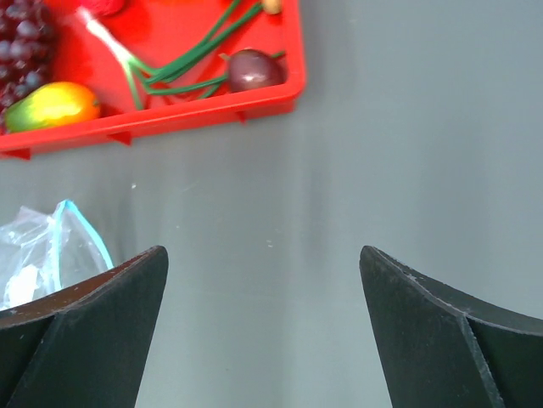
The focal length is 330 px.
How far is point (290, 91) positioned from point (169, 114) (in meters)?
0.119

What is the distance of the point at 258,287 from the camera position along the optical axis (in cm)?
36.2

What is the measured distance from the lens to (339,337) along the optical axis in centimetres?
34.1

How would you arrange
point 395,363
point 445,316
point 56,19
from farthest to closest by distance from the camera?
point 56,19 → point 395,363 → point 445,316

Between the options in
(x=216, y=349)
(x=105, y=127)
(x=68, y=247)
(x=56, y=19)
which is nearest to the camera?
(x=105, y=127)

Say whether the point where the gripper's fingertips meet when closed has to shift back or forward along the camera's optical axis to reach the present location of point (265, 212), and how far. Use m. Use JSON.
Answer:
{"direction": "forward", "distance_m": 0.222}

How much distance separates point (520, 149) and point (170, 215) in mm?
383

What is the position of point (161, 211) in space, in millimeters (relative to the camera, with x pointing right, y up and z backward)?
(-130, -5, -394)

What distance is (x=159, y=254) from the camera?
135 mm

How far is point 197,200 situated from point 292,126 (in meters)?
0.138

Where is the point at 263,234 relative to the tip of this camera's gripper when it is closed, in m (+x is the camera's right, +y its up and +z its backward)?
(-0.005, -0.010, -0.220)

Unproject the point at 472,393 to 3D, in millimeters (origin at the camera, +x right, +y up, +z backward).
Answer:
(43, -39, -70)

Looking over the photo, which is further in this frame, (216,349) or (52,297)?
(216,349)

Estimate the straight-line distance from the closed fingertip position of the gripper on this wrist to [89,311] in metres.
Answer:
0.079

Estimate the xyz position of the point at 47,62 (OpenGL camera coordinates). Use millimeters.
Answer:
(-288, 186, -423)

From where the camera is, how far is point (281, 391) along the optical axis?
345 mm

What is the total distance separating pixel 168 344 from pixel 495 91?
448 mm

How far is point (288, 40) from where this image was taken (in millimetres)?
307

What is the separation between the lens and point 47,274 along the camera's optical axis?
34.4 cm

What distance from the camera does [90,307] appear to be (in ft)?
0.272

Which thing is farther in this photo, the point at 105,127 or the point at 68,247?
the point at 68,247

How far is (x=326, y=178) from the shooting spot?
0.364 meters

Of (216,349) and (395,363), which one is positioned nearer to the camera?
(395,363)

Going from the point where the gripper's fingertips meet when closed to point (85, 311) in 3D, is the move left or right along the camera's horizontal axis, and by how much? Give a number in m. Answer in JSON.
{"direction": "left", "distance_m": 0.042}

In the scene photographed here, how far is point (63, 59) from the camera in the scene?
439mm

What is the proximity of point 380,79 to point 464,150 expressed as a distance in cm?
11.8

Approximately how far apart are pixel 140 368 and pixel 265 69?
0.295 m
